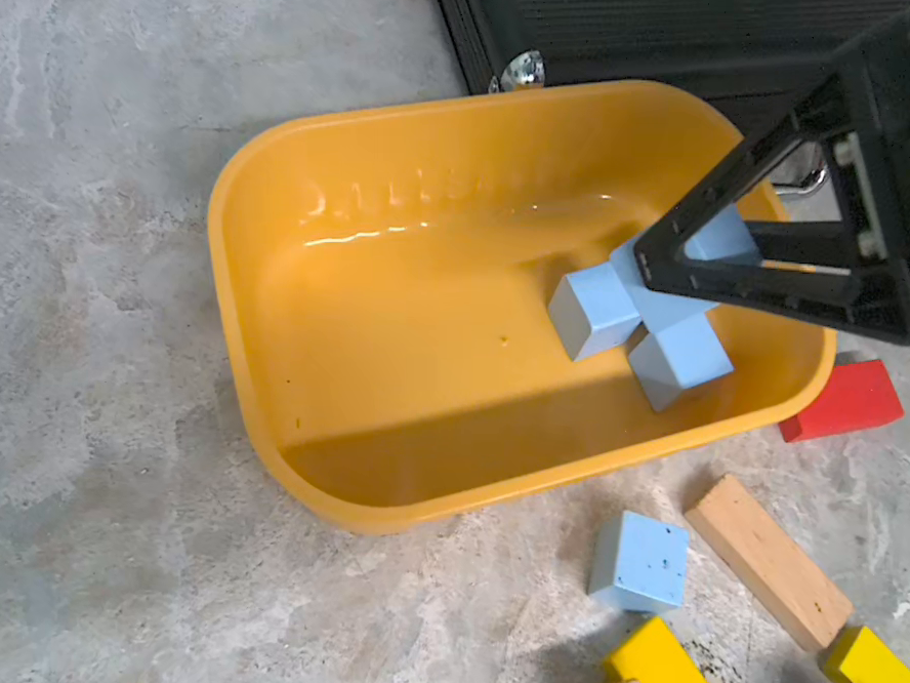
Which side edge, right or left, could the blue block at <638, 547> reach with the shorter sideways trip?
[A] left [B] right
[B] right

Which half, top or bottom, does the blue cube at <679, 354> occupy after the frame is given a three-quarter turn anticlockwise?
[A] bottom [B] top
[A] bottom

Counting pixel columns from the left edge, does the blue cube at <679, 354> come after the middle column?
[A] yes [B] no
[A] yes

